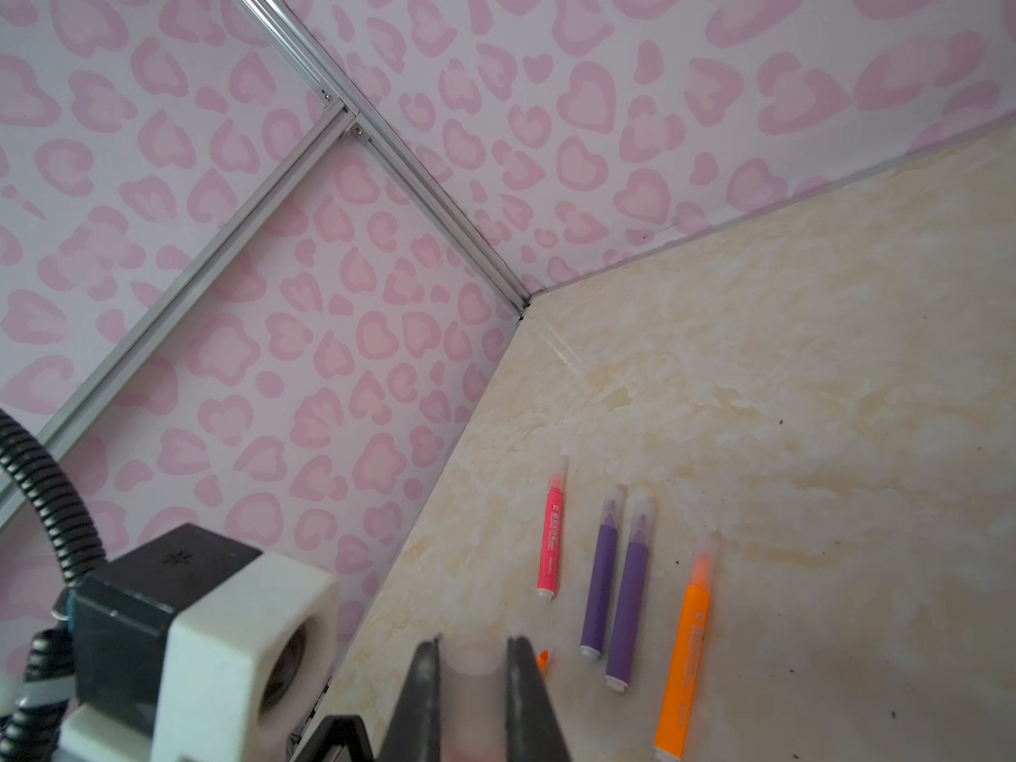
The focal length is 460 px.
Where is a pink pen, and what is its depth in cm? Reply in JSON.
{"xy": [550, 549], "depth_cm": 41.7}
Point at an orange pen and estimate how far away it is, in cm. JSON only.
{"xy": [672, 727], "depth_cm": 26.9}
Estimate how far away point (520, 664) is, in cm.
8.3
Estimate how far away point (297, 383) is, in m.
0.65
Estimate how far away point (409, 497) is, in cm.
73.6
